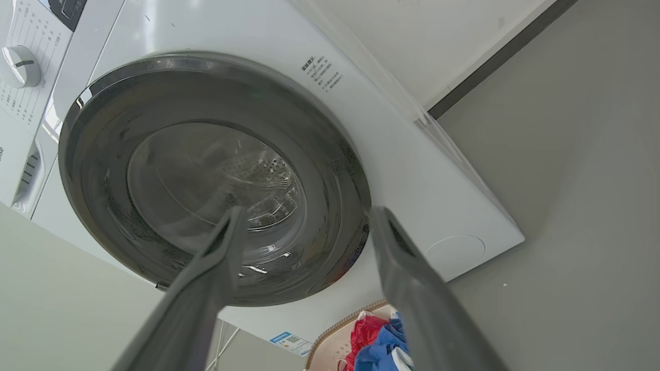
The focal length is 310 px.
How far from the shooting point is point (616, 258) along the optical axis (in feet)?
1.60

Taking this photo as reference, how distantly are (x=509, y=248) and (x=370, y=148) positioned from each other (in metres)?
0.35

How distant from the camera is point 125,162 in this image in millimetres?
450

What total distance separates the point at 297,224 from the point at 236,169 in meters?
0.14

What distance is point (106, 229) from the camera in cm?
50.6

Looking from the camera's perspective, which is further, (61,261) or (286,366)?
(61,261)

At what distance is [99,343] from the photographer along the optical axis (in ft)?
3.48

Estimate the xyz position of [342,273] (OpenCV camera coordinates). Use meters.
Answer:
(0.021, 0.155, 0.544)

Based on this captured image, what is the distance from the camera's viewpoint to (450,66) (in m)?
0.97

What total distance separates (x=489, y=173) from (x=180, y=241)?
0.71m

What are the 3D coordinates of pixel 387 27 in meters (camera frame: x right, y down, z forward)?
(0.160, -0.447, 0.913)

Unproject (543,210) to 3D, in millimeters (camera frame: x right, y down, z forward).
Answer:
(407, 48, 623)

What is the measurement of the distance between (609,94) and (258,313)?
2.853 feet

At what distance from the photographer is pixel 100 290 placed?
1.11 meters

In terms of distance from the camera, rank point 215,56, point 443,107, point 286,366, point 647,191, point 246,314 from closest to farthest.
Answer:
1. point 215,56
2. point 647,191
3. point 246,314
4. point 286,366
5. point 443,107

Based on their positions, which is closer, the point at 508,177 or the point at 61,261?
the point at 508,177

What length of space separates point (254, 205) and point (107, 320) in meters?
1.02

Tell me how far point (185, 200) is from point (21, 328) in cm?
101.3

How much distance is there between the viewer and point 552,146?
2.264ft

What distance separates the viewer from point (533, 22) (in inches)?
35.75

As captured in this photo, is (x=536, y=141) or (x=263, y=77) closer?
(x=263, y=77)

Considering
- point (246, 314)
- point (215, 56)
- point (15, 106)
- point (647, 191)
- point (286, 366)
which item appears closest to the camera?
point (215, 56)

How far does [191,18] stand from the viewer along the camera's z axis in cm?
35.5
